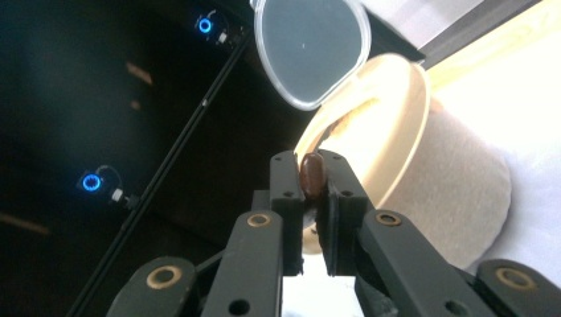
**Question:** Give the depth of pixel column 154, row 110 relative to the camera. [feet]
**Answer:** Approx. 4.1 ft.

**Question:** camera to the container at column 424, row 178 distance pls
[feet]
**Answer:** Approx. 0.7 ft.

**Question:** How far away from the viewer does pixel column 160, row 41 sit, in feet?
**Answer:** Approx. 4.3 ft.

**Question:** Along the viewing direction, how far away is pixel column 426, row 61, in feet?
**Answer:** Approx. 6.1 ft.

